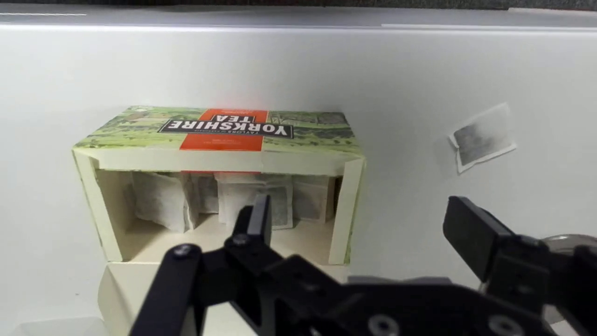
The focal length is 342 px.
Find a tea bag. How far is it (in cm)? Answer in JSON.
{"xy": [483, 136], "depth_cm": 42.3}
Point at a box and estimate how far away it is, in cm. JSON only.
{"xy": [223, 141], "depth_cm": 29.5}
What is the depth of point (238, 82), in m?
0.379
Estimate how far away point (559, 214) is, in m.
0.485
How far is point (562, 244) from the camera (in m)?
0.504
